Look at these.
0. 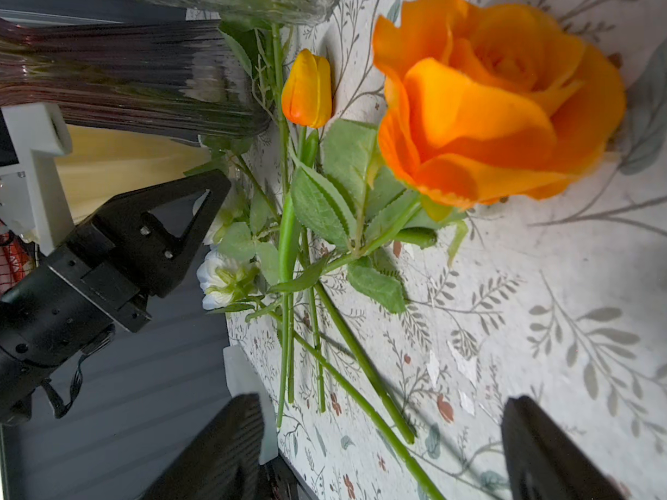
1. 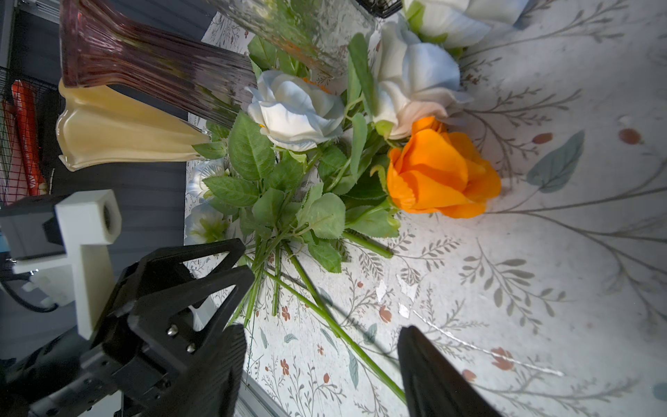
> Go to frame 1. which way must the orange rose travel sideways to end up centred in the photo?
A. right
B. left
B
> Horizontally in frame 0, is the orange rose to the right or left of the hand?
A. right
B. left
A
